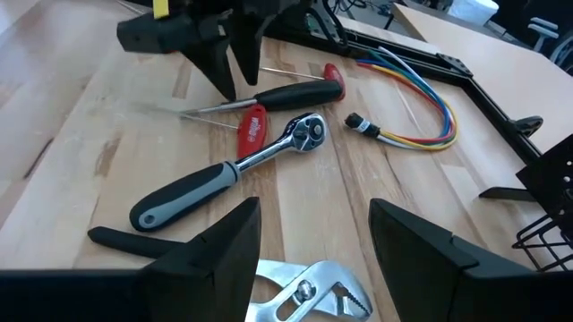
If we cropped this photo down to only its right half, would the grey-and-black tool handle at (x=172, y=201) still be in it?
no
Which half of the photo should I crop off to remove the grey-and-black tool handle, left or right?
left
